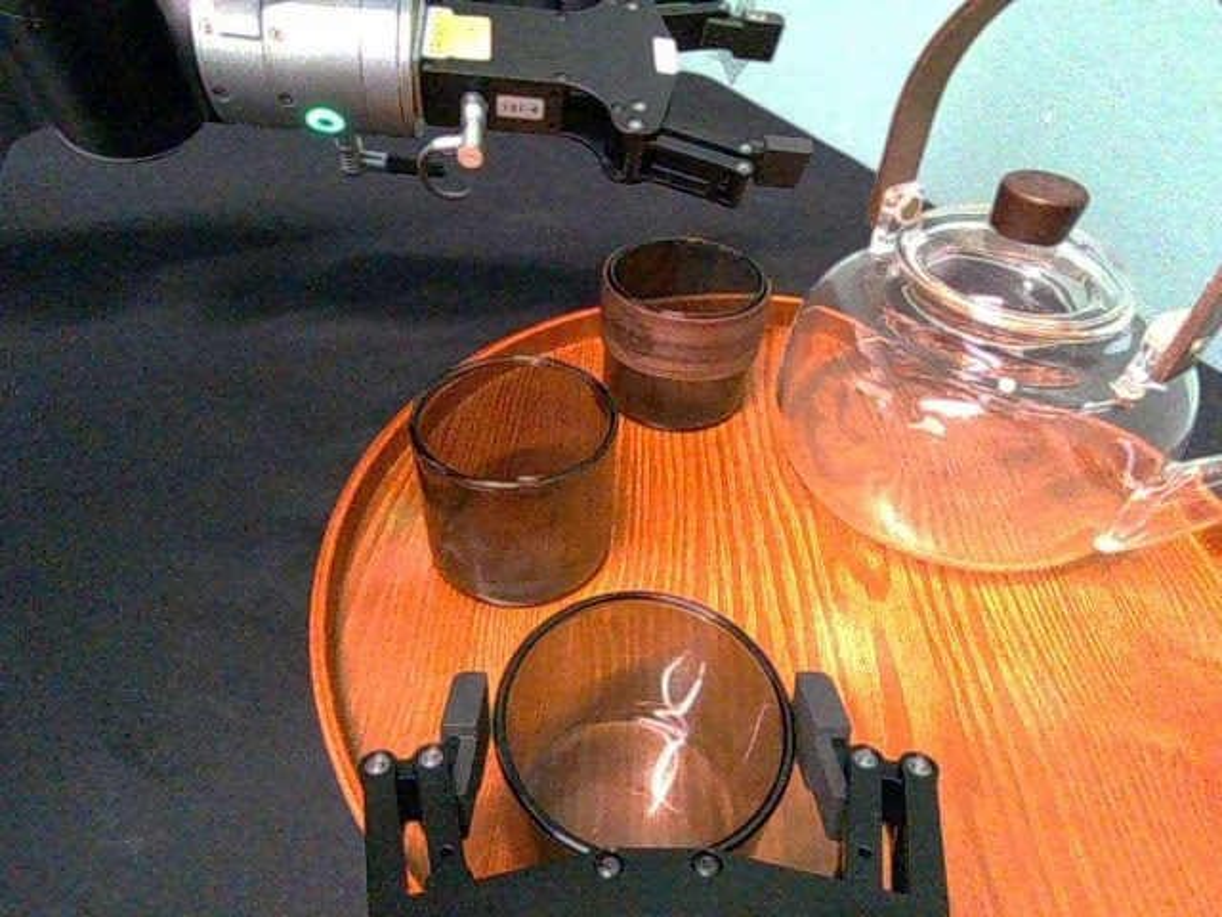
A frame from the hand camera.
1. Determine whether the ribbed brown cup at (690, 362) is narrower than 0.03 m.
No.
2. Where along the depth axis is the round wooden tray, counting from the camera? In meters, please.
0.241 m.
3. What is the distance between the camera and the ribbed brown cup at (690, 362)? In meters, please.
0.307 m.
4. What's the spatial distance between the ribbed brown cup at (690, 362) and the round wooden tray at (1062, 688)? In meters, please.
0.175 m.
